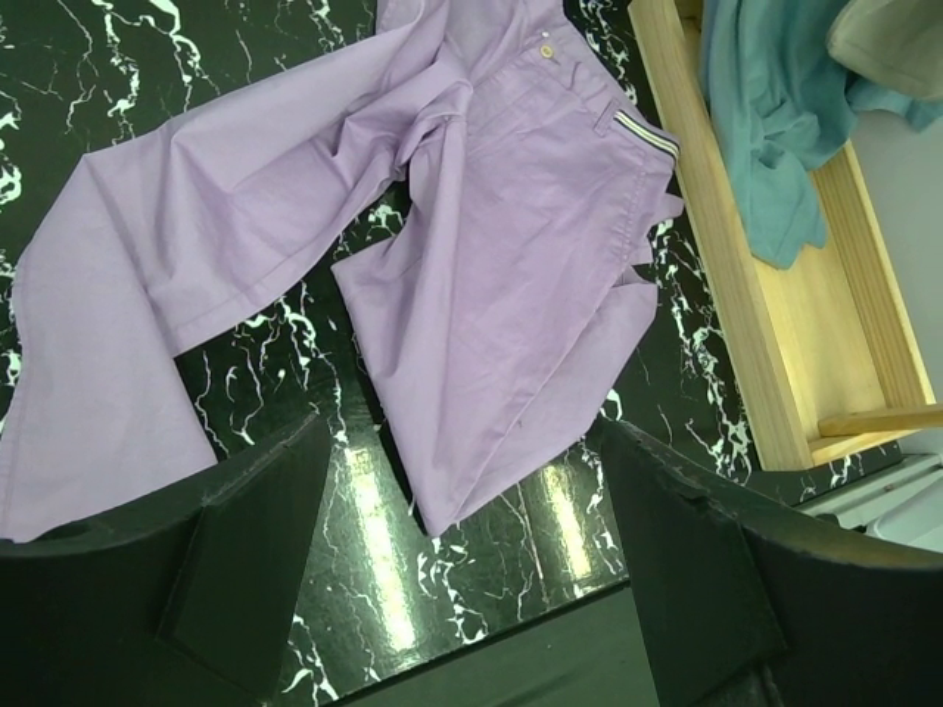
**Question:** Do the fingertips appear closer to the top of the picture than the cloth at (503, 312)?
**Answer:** no

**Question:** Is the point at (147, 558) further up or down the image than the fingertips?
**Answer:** down

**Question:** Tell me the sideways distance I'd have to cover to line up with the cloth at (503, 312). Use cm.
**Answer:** right 2.7 centimeters

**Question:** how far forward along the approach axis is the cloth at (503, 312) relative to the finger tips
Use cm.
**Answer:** roughly 30.0 centimeters

